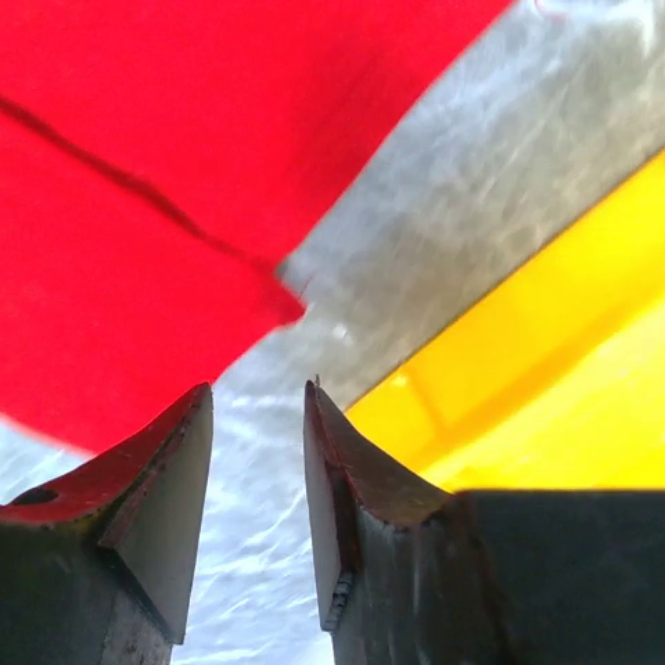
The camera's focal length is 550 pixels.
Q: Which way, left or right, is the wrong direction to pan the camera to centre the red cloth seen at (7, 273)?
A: right
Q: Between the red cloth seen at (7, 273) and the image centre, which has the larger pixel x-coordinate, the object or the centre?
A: the centre
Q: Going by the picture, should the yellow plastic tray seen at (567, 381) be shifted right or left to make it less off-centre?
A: left
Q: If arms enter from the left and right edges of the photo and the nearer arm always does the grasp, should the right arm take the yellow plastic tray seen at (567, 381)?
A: yes
